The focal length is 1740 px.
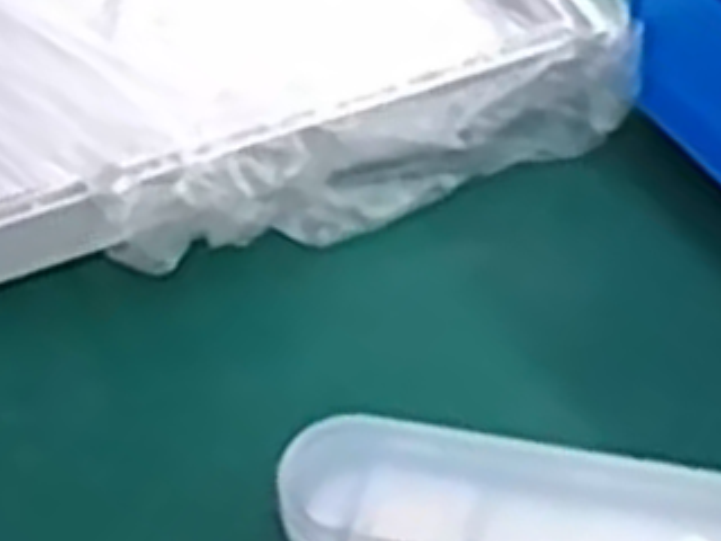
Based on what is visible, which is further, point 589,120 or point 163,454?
point 589,120

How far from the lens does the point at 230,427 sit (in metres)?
0.565

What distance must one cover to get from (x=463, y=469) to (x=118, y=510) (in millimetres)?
109

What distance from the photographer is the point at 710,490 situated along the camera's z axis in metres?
0.509

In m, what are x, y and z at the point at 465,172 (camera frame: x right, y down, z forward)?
(0.038, -0.035, 0.629)

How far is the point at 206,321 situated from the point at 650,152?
17.2 centimetres

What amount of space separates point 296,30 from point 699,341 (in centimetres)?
20.2

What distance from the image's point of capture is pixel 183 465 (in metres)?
0.557

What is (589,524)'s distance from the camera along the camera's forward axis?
514 millimetres

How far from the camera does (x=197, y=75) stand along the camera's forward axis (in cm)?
65.8

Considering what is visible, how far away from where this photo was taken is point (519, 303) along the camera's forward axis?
59.9 centimetres

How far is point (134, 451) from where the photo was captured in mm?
565

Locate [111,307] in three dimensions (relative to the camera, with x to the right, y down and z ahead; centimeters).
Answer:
(-8.8, 1.3, 61.2)

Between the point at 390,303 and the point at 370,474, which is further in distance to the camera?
the point at 390,303

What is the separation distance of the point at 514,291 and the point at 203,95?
140 millimetres

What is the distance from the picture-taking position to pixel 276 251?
2.016 feet

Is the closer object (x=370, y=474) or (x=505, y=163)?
(x=370, y=474)

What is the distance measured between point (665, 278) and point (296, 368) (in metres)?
0.130

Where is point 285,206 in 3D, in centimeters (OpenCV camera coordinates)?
(-2.6, -2.2, 60.7)

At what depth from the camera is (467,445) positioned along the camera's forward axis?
1.753 feet

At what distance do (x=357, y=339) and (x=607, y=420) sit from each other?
0.087 metres
